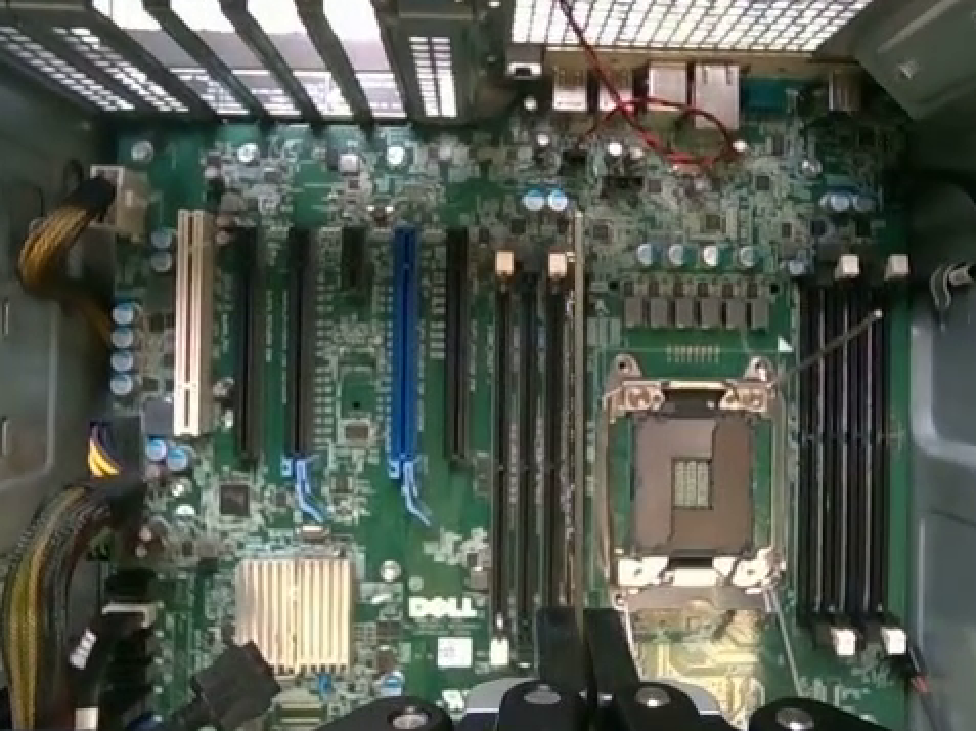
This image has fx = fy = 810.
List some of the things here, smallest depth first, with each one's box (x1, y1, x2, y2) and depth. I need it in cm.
1. yellow and black cable bundle: [16, 176, 117, 342]; 25.1 cm
2. white expansion slot: [174, 211, 217, 436]; 30.4 cm
3. black memory slot: [233, 227, 266, 465]; 31.2 cm
4. black memory slot: [284, 227, 317, 457]; 31.2 cm
5. blue expansion slot: [389, 227, 430, 524]; 31.5 cm
6. black memory slot: [444, 229, 471, 465]; 31.8 cm
7. black memory slot: [514, 274, 540, 655]; 32.1 cm
8. black memory slot: [489, 278, 514, 627]; 32.2 cm
9. black memory slot: [540, 281, 567, 606]; 32.3 cm
10. black memory slot: [796, 287, 823, 622]; 32.6 cm
11. black memory slot: [820, 289, 849, 616]; 32.8 cm
12. black memory slot: [847, 285, 874, 627]; 32.8 cm
13. black memory slot: [866, 289, 894, 614]; 32.8 cm

